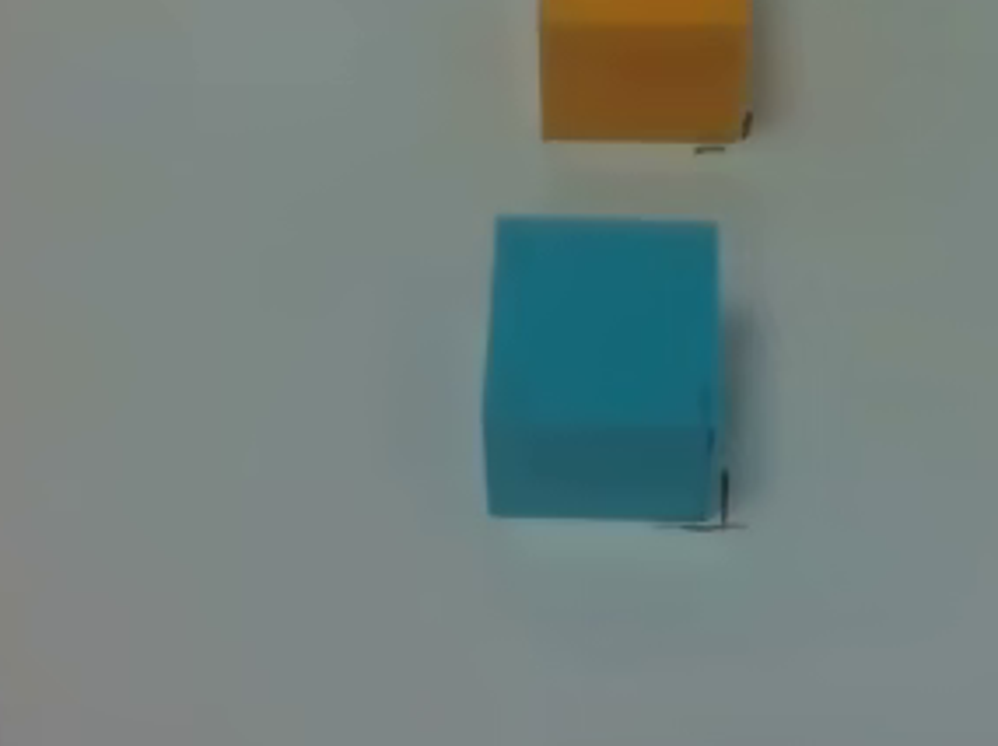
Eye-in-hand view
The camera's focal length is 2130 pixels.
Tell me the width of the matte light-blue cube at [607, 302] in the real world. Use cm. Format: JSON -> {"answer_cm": 4.0}
